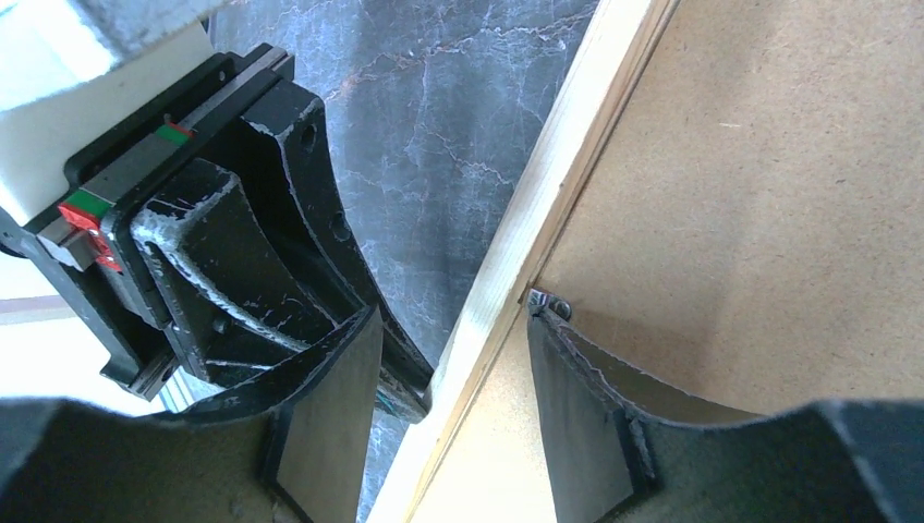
- the hardboard at [736, 266] distance from fingertips: 3 inches
